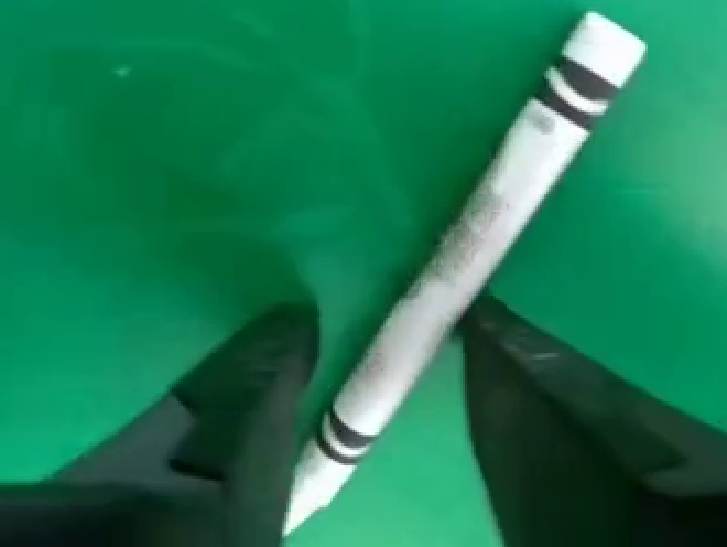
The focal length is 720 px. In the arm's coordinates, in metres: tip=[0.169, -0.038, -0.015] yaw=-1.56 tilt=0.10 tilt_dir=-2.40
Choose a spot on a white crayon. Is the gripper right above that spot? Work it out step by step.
White crayon: pixel (587, 76)
Spot straight below the gripper: (396, 335)
Error right in the image ≈ 0.021 m
Error up in the image ≈ 0.041 m
Image right, in the arm's axes = (cos(yaw), sin(yaw)) = (cos(-1.56), sin(-1.56)) = (0.011, -1.000)
Image up, in the arm's axes = (-sin(yaw), cos(yaw)) = (1.000, 0.011)
Move = error right × image right + error up × image up = 0.021 × (0.011, -1.000) + 0.041 × (1.000, 0.011) = (0.041, -0.021) m
Target = tip + move = (0.169, -0.038) + (0.041, -0.021) = (0.210, -0.059) m
Length of the move = √(0.041² + (-0.021)²) = 0.046 m
Lined up (within 0.02 m)? 0.046 ≥ 0.02, so no
